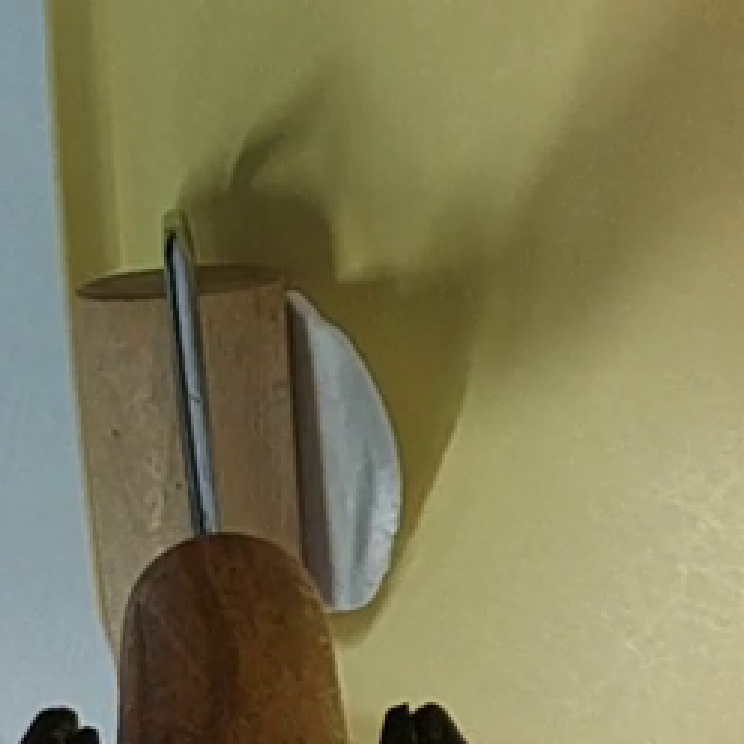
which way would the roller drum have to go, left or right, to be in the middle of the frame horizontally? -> right
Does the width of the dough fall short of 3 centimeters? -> Yep.
